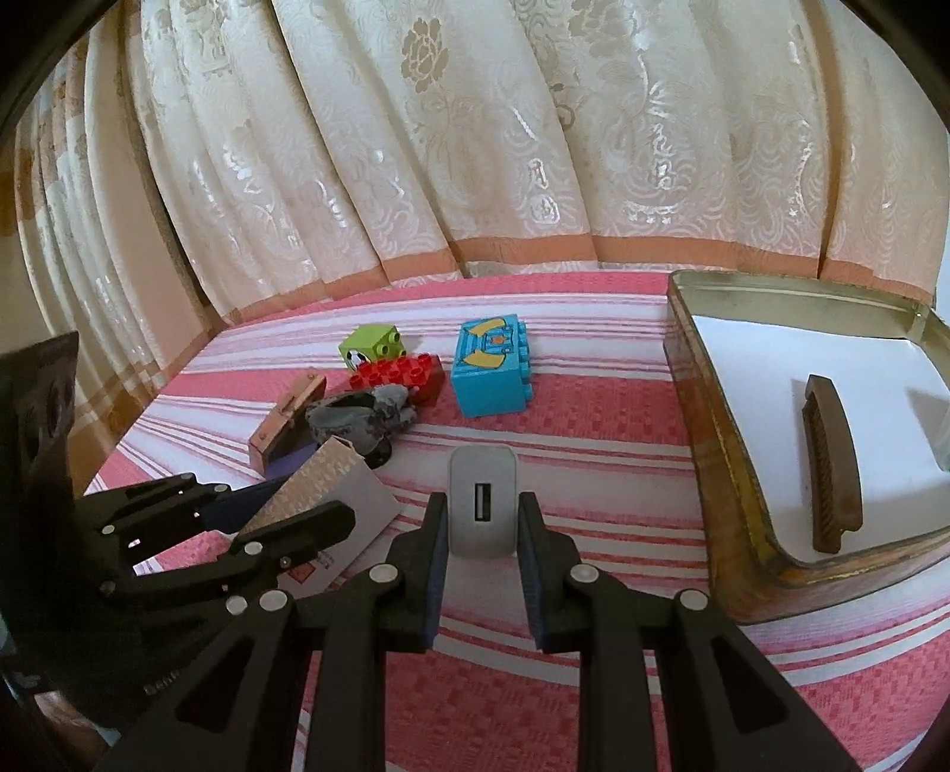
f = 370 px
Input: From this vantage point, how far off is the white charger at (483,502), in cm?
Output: The depth is 11.1 centimetres.
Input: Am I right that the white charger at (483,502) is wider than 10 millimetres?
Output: Yes.
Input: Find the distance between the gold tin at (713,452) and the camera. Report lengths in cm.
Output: Looks like 12.5 centimetres.
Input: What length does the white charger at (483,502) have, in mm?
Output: Approximately 37 millimetres.
